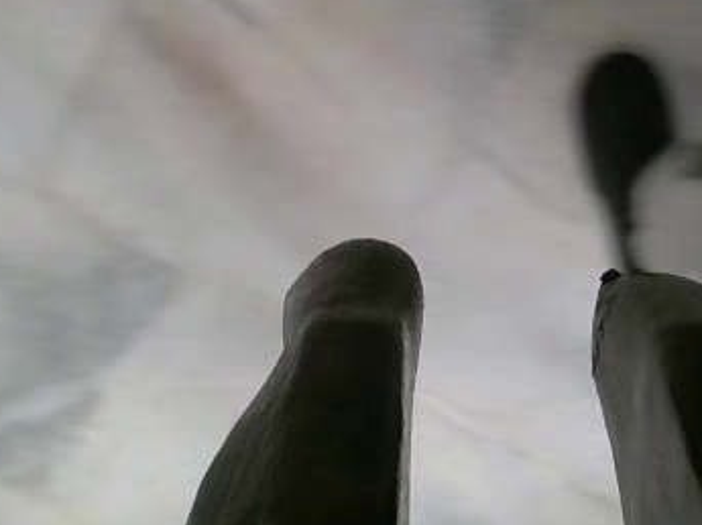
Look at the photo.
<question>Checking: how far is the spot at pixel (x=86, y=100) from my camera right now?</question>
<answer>0.670 m.</answer>
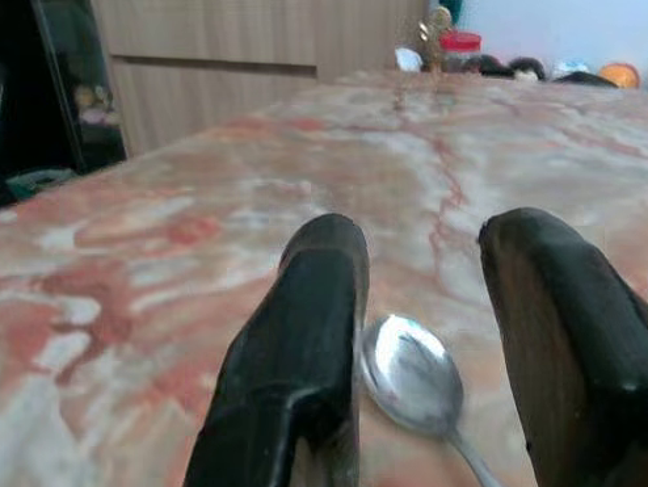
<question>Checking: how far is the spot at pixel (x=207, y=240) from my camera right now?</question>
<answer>0.367 m.</answer>
